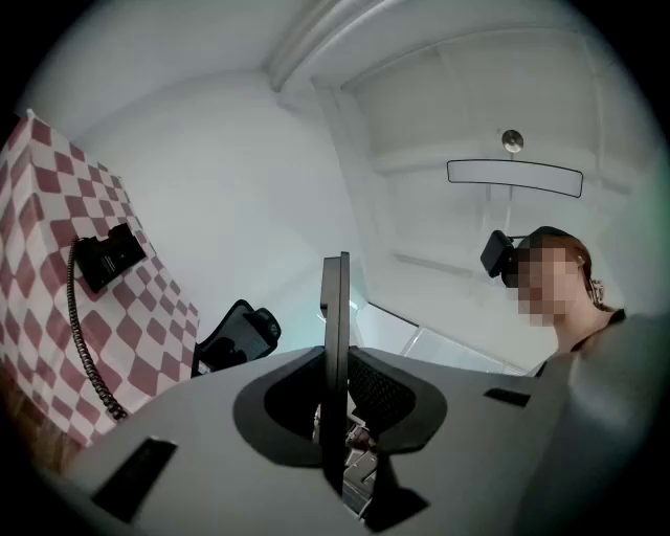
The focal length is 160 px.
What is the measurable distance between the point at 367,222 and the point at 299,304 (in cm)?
137.8

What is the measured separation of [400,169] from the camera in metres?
1.704

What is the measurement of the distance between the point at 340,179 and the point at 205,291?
5.656 ft

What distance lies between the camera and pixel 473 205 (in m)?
1.339

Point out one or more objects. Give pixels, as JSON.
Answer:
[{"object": "bench", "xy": [63, 208]}, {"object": "telephone", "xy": [108, 254]}]

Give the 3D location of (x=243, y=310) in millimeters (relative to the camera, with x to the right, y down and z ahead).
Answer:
(-670, 301, 1047)

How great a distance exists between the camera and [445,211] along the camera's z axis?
1.615 meters

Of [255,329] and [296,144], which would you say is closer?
[255,329]

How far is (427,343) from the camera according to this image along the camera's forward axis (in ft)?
5.252

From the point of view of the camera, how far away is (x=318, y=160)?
1401 millimetres

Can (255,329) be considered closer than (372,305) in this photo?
Yes

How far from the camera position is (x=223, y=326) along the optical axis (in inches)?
36.49

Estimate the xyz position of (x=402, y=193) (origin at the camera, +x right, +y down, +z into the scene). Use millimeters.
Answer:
(897, -1013, 1874)

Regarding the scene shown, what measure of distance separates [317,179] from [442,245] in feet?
5.800

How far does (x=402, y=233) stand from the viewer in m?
2.217

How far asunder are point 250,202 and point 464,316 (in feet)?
8.433

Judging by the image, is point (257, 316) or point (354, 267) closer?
point (257, 316)

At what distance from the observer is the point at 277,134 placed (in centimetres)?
109.7
